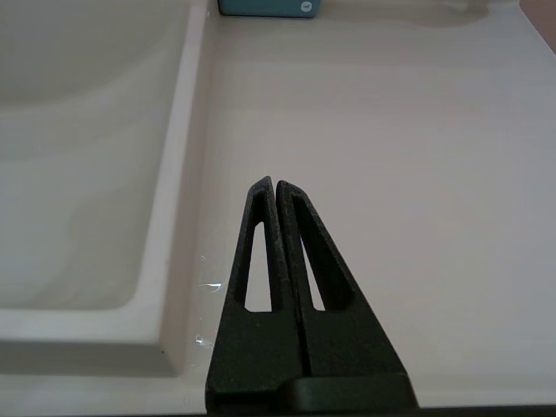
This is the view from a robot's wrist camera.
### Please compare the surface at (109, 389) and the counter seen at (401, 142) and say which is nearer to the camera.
The surface at (109, 389).

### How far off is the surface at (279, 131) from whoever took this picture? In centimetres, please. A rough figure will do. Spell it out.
Thirty-four centimetres.

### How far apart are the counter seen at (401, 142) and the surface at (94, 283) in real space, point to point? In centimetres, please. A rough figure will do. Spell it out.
Twenty-eight centimetres.

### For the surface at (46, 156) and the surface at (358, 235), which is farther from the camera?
The surface at (46, 156).

